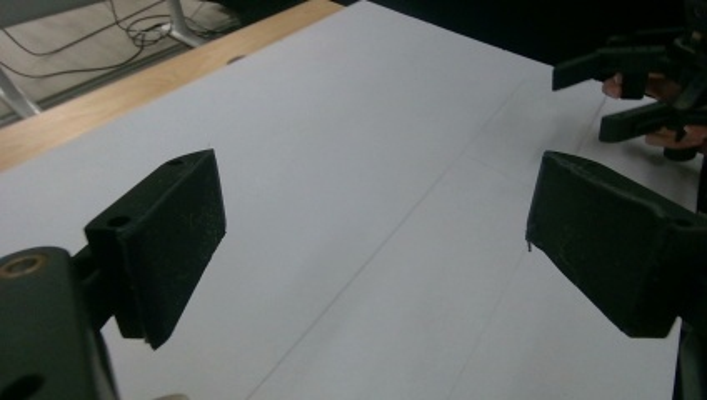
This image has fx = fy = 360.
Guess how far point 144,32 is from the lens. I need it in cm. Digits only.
191.2
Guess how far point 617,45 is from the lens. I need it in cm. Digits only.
32.9
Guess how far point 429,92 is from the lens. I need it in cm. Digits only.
43.5
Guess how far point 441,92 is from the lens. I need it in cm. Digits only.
43.7
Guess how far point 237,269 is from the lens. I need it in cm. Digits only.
25.9
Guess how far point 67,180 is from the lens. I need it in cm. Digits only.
30.5
